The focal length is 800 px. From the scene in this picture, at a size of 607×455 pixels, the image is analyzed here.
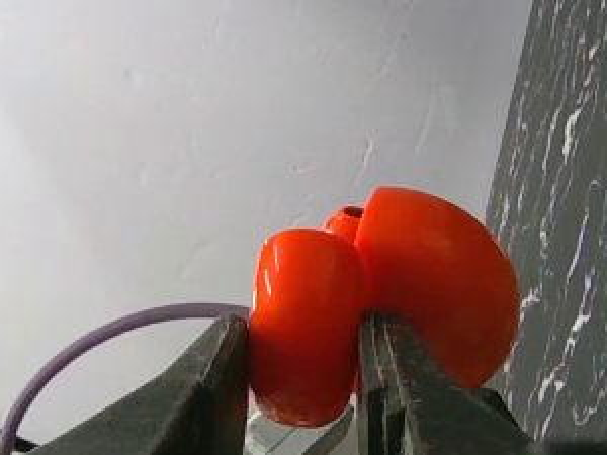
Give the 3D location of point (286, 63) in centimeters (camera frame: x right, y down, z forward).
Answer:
(-1.8, -18.0, 88.2)

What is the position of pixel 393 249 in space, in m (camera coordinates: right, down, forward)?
(0.016, 0.004, 0.143)

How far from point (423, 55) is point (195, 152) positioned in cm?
27.9

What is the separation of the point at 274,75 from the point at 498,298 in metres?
0.764

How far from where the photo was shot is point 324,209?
921mm

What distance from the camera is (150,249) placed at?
95.1cm

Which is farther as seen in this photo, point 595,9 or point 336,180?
point 336,180

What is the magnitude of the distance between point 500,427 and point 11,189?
0.935 m

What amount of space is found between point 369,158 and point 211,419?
32.14 inches

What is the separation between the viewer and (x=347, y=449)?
338mm

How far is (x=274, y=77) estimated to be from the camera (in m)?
0.887

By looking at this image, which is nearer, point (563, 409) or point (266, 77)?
point (563, 409)

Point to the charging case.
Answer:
(304,298)

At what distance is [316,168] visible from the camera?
2.983 feet

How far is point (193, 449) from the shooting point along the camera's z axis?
8.5 centimetres

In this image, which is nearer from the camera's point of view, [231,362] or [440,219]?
[231,362]

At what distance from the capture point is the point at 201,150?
0.915m

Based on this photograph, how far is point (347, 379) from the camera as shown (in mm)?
136
